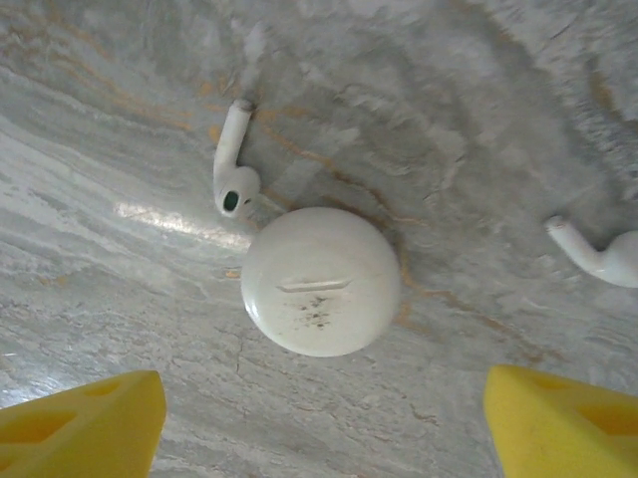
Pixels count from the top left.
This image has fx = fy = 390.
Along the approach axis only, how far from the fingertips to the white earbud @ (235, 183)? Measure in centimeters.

3.5 cm.

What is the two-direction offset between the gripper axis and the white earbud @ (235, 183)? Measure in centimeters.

Left: 2.4 cm, up: 4.0 cm.

